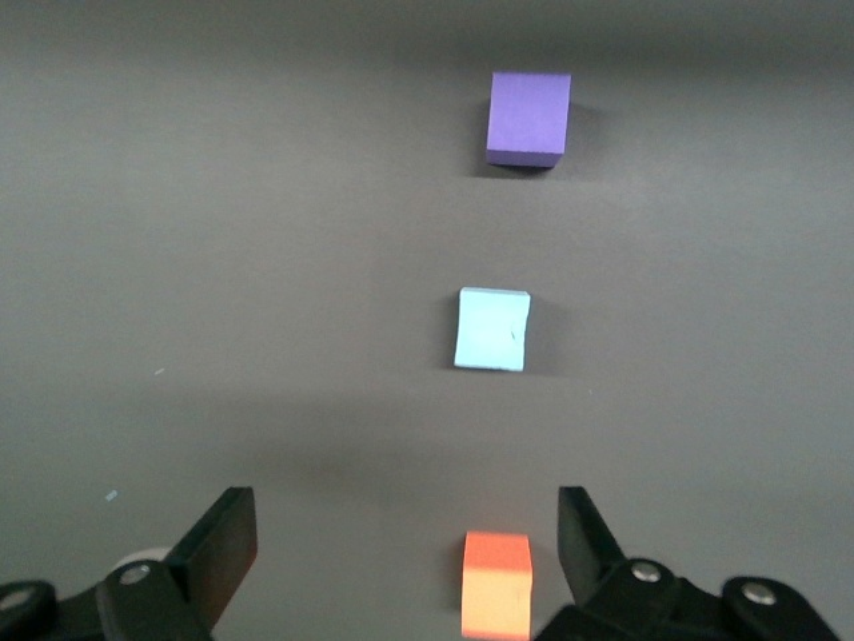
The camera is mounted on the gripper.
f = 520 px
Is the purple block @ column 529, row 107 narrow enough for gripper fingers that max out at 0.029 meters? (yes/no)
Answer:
no
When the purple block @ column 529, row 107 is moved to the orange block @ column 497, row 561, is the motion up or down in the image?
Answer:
down
